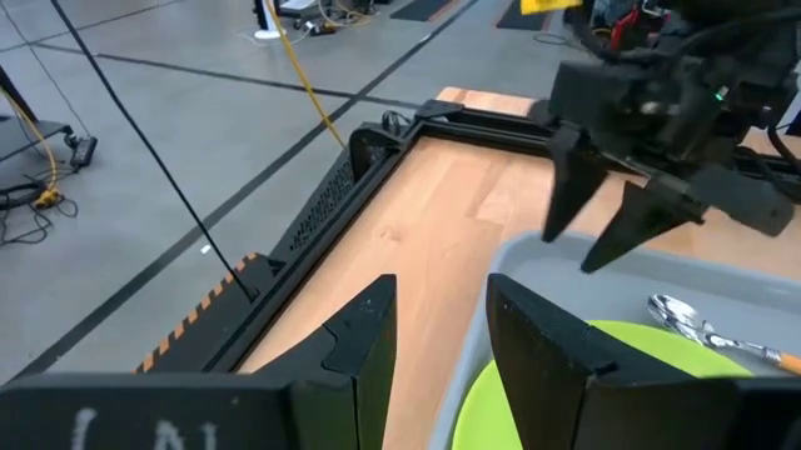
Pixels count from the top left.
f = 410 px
L/R of the spoon seen at (671, 311) w.r.t. gripper: right
the spoon seen at (671, 311) along-axis offset from the fingertips (mm): 215
Cam view up-or-down from the gripper axis for the spoon seen at (671, 311): down
